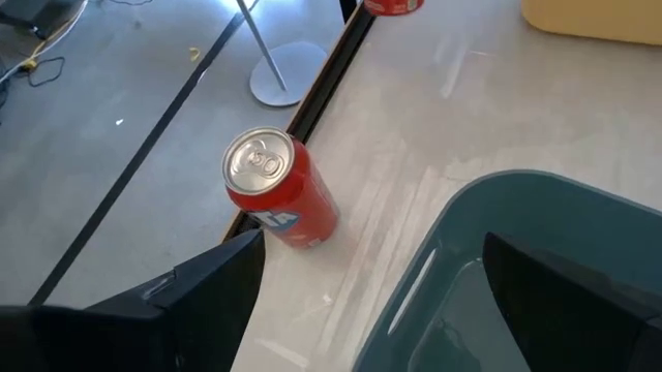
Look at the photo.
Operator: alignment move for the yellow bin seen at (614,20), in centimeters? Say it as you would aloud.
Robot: right twenty-seven centimetres, up ten centimetres
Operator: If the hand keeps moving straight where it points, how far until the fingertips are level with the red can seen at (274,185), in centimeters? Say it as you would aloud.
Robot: twelve centimetres
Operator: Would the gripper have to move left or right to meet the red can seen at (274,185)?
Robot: left
